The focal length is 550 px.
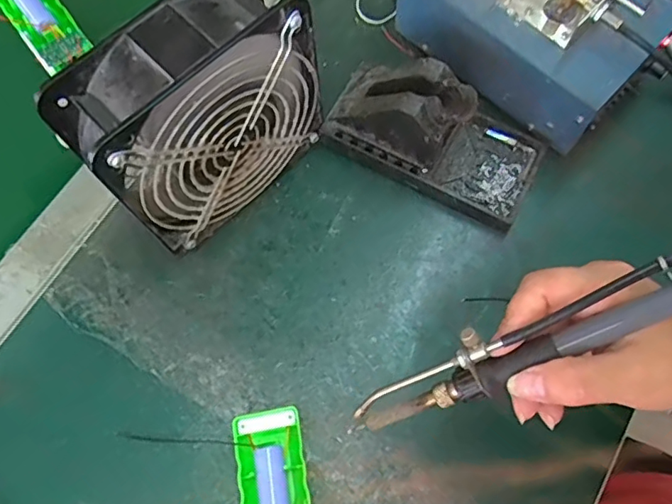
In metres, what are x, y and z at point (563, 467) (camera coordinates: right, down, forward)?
(0.171, 0.162, 0.403)

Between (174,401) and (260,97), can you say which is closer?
(260,97)

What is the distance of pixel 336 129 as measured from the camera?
419mm

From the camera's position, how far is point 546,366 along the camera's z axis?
0.804ft

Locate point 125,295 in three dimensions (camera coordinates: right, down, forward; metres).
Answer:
(-0.151, 0.032, 0.401)

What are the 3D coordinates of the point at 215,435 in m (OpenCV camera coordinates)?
(-0.080, 0.122, 0.366)

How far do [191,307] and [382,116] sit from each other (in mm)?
191

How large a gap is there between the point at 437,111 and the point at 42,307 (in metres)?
0.31

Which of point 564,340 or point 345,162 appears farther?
point 345,162

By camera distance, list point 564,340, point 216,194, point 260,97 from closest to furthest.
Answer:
point 564,340 → point 260,97 → point 216,194

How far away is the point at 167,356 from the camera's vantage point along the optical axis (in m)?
0.38

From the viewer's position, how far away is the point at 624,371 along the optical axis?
23.4cm

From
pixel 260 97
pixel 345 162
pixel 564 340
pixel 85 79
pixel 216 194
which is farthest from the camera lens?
pixel 345 162

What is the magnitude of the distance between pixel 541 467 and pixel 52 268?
1.291 ft

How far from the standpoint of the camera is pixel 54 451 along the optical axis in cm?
36.8

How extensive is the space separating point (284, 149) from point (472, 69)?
0.16 metres

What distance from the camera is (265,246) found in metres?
0.41

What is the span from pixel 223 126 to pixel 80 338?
0.19 m

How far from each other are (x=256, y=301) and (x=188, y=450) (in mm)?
108

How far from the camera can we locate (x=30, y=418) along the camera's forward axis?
1.230 ft

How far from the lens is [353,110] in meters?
0.40

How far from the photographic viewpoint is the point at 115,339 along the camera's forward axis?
0.39 metres

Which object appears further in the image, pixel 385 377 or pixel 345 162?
pixel 345 162
